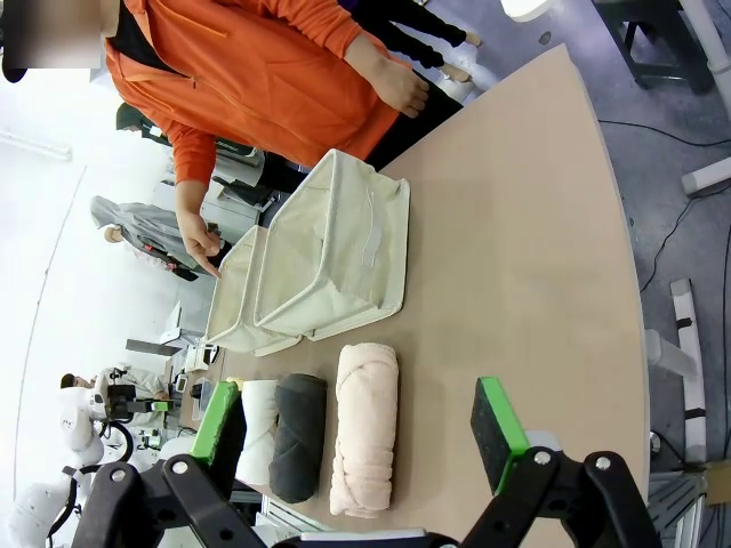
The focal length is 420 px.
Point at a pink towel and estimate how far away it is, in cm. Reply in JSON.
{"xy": [366, 428], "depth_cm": 46.7}
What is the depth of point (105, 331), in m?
4.64
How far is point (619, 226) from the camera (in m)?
0.32
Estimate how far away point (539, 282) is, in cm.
38.5
